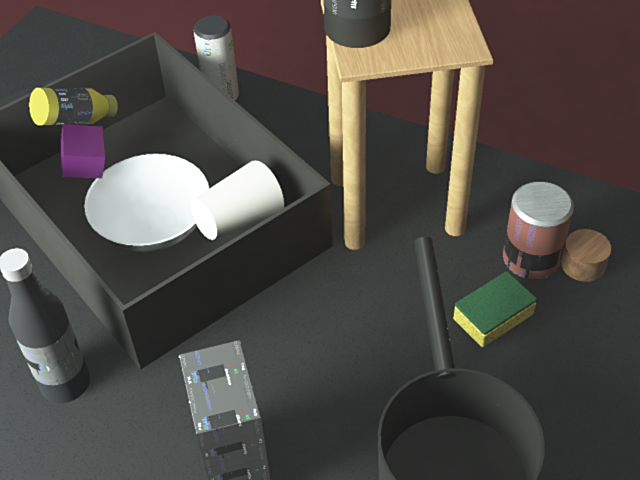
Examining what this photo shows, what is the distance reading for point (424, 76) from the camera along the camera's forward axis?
2.74 meters

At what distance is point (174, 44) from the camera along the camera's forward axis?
2.87 metres

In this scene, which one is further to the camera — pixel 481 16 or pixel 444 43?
pixel 481 16

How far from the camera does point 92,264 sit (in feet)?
4.24

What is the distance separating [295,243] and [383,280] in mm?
124

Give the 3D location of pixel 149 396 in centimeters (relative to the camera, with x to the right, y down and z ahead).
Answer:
(-20.2, 18.5, 116.3)

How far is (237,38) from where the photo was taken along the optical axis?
2874 millimetres

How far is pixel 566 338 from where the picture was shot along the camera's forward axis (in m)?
1.20

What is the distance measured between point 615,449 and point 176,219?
0.63 meters

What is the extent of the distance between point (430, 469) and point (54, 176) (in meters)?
0.69

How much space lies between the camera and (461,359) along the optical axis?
1183 millimetres

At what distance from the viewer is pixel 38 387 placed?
1.18 m

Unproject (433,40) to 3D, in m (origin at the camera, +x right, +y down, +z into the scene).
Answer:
(0.128, -0.225, 1.109)

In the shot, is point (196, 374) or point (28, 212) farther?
point (28, 212)

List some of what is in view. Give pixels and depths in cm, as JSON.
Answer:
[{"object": "bowl", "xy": [145, 202], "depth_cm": 135.6}, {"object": "cup", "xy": [238, 201], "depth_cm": 122.7}]

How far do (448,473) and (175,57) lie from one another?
0.70 meters

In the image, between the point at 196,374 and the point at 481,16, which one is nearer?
the point at 196,374

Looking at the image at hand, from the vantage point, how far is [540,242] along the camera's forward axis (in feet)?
3.93
